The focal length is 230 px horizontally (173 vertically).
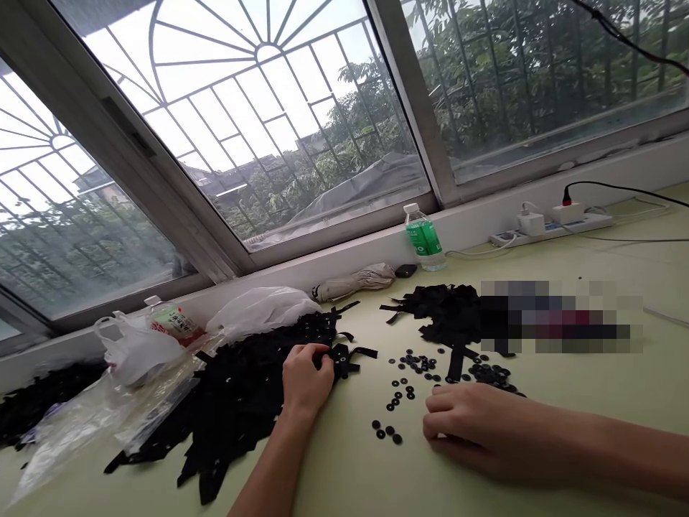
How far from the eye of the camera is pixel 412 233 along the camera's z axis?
1.859ft

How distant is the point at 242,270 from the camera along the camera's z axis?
0.745 metres

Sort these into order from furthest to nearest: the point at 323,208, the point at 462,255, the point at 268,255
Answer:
1. the point at 323,208
2. the point at 268,255
3. the point at 462,255

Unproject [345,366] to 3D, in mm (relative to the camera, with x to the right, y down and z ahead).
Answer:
(1, 233, 377)

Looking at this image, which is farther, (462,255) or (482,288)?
(462,255)

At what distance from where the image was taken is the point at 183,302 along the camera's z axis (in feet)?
2.120

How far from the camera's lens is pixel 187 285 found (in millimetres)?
745

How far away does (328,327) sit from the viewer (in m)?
0.503

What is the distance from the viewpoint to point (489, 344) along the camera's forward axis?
1.130ft

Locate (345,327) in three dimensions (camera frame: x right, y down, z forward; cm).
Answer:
(0.1, 19.2, 48.5)

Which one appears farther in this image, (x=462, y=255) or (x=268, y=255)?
(x=268, y=255)

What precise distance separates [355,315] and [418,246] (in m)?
0.271

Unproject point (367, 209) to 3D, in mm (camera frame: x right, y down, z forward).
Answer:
(82, -240, 847)

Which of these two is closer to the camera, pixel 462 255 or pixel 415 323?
pixel 415 323

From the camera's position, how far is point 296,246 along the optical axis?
740 millimetres

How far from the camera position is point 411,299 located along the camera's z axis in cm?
50.4

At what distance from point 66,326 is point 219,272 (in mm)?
697

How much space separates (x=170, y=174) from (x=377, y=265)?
0.659m

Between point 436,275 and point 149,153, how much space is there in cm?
86.0

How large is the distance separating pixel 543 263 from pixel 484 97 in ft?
4.780

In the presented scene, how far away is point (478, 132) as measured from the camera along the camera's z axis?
152.8 centimetres

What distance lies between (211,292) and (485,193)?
907 mm

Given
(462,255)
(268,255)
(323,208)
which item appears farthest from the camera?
(323,208)
